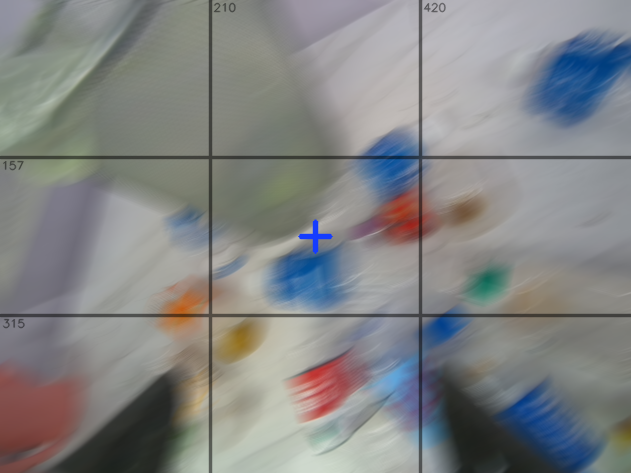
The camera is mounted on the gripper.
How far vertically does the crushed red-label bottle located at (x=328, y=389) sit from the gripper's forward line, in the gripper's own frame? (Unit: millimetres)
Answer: down 150
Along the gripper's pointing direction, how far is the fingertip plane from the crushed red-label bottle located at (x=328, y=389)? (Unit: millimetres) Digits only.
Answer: 98
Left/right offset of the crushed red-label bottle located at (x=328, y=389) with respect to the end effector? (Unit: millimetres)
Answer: right 25
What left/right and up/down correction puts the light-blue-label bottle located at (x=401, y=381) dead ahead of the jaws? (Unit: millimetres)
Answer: right 72 / down 90
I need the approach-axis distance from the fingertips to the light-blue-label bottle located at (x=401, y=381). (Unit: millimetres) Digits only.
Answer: 62
